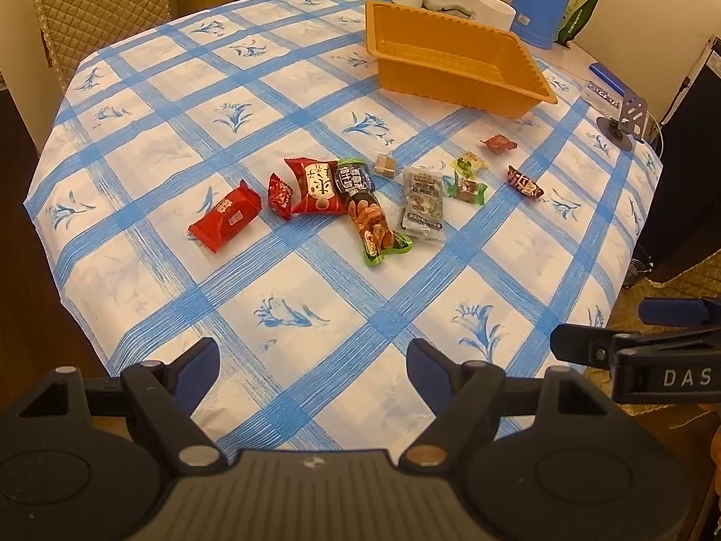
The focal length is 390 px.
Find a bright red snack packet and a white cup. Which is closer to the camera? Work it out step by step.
Bright red snack packet: pixel (240, 206), depth ≈ 33.2 cm
White cup: pixel (494, 13), depth ≈ 57.4 cm
Comparison: 33.2 < 57.4
Answer: bright red snack packet
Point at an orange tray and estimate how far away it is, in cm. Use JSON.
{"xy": [434, 55], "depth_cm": 57.1}
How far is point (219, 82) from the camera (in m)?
0.477
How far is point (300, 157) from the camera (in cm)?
40.9
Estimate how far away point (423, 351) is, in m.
0.126
